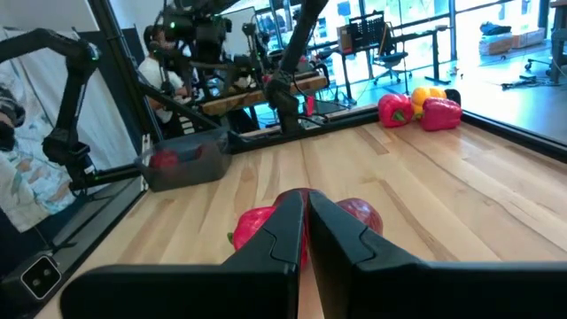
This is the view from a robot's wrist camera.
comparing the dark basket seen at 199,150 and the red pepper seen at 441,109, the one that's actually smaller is the red pepper.
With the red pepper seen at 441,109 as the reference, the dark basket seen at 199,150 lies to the left in the picture.
